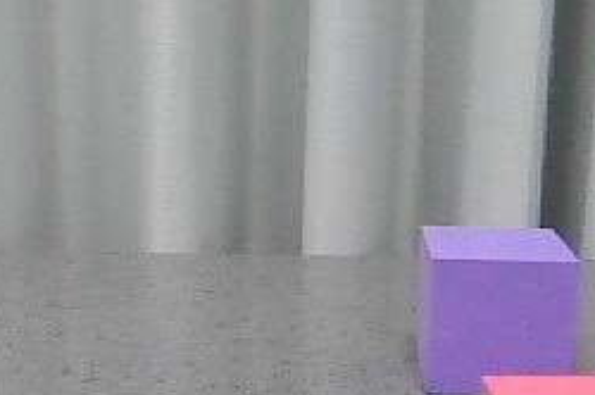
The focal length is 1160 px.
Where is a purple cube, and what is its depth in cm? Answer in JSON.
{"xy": [498, 308], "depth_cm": 48.4}
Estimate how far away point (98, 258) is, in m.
0.71
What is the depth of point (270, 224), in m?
0.75
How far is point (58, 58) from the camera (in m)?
0.73
